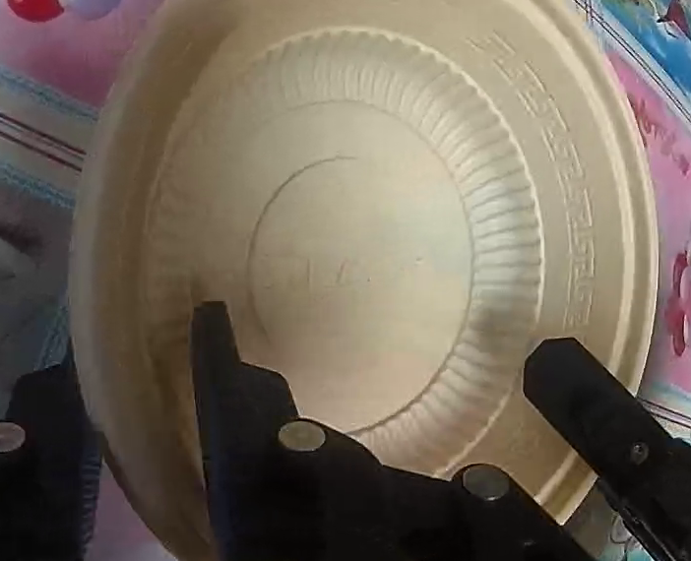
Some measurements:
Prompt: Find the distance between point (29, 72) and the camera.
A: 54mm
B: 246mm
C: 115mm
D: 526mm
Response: C

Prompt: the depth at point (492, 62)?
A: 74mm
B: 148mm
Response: B

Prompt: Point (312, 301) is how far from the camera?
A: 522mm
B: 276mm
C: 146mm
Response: C

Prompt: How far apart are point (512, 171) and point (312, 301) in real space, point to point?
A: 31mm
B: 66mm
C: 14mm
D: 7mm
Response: B

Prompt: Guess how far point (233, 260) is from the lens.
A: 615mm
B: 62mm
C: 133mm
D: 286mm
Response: C

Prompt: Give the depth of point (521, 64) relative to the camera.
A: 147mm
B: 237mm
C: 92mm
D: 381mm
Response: A

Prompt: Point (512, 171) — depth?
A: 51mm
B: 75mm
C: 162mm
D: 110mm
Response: C

